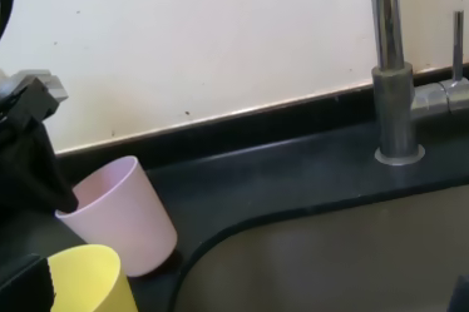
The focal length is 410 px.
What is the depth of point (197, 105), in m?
0.52
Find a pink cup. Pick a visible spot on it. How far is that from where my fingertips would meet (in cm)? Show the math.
Where the fingertips would meet: at (251, 288), depth ≈ 9.7 cm
Pink cup: at (119, 219), depth ≈ 32.7 cm
Ahead = object depth − fingertip depth = 32.7 − 9.7 = 23.0 cm
Right of the fingertips ≈ -10.4 cm
Down from the fingertips ≈ 2.7 cm
Distance = √(ahead² + right² + down²) = √(23.0² + (-10.4)² + 2.7²) = 25.4 cm
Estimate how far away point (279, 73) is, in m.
0.50
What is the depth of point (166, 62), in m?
0.50
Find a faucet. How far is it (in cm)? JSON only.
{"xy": [406, 103], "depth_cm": 40.4}
